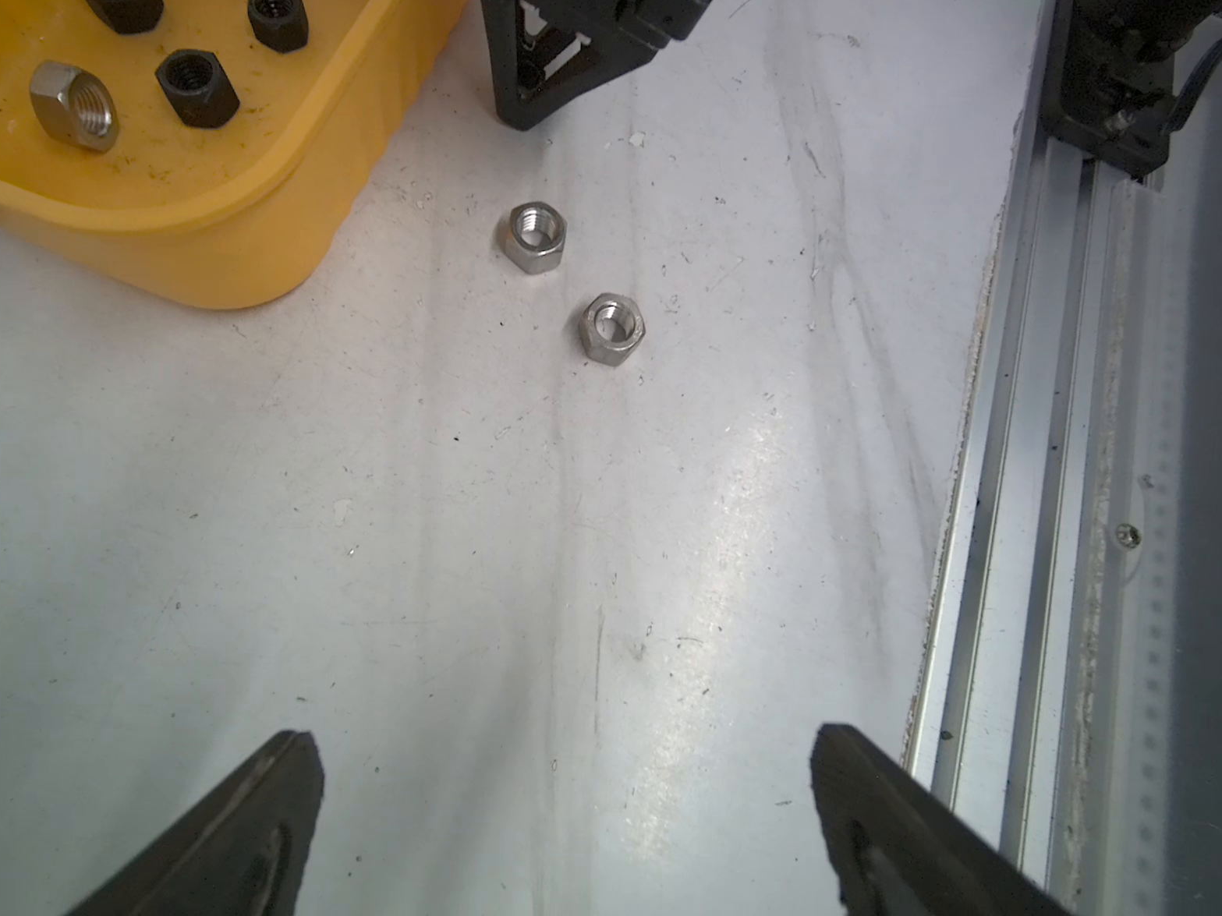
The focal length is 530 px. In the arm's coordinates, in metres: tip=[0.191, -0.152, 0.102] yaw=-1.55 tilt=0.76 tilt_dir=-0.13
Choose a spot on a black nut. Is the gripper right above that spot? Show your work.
Black nut: pixel (194, 83)
Going straight down, the gripper lands at: (507, 682)
Offset right in the image: about -0.129 m
Offset up in the image: about 0.208 m
Image right, in the arm's axes = (cos(yaw), sin(yaw)) = (cos(-1.55), sin(-1.55)) = (0.021, -1.000)
Image up, in the arm's axes = (-sin(yaw), cos(yaw)) = (1.000, 0.021)
Move = offset right * image right + offset up * image up = -0.129 * (0.021, -1.000) + 0.208 * (1.000, 0.021) = (0.205, 0.133) m
Goal = tip + move = (0.191, -0.152) + (0.205, 0.133) = (0.396, -0.019) m
Length of the move = sqrt(0.205^2 + 0.133^2) = 0.244 m
Lined up (within 0.02 m)? 0.244 >= 0.02, so no
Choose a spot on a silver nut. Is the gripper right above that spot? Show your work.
Silver nut: pixel (69, 95)
Going straight down, the gripper lands at: (507, 682)
Offset right in the image: about -0.157 m
Offset up in the image: about 0.181 m
Image right, in the arm's axes = (cos(yaw), sin(yaw)) = (cos(-1.55), sin(-1.55)) = (0.021, -1.000)
Image up, in the arm's axes = (-sin(yaw), cos(yaw)) = (1.000, 0.021)
Move = offset right * image right + offset up * image up = -0.157 * (0.021, -1.000) + 0.181 * (1.000, 0.021) = (0.178, 0.161) m
Goal = tip + move = (0.191, -0.152) + (0.178, 0.161) = (0.369, 0.009) m
Length of the move = sqrt(0.178^2 + 0.161^2) = 0.240 m
Lined up (within 0.02 m)? 0.240 >= 0.02, so no
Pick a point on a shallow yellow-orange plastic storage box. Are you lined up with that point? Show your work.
Shallow yellow-orange plastic storage box: pixel (205, 216)
Going straight down, the gripper lands at: (507, 682)
Offset right in the image: about -0.087 m
Offset up in the image: about 0.114 m
Image right, in the arm's axes = (cos(yaw), sin(yaw)) = (cos(-1.55), sin(-1.55)) = (0.021, -1.000)
Image up, in the arm's axes = (-sin(yaw), cos(yaw)) = (1.000, 0.021)
Move = offset right * image right + offset up * image up = -0.087 * (0.021, -1.000) + 0.114 * (1.000, 0.021) = (0.112, 0.089) m
Goal = tip + move = (0.191, -0.152) + (0.112, 0.089) = (0.303, -0.063) m
Length of the move = sqrt(0.112^2 + 0.089^2) = 0.143 m
Lined up (within 0.02 m)? 0.143 >= 0.02, so no
